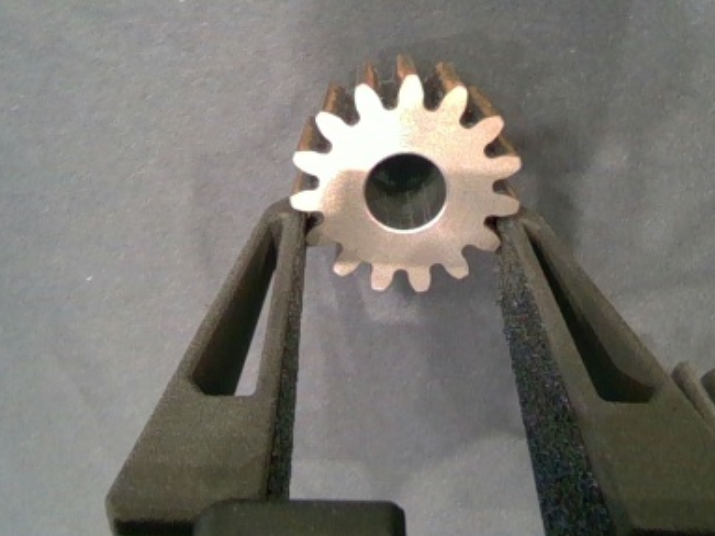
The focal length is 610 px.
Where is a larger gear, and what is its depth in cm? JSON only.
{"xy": [428, 210], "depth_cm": 12.3}
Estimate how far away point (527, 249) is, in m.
0.107
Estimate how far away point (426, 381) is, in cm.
17.8
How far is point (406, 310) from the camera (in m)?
0.166
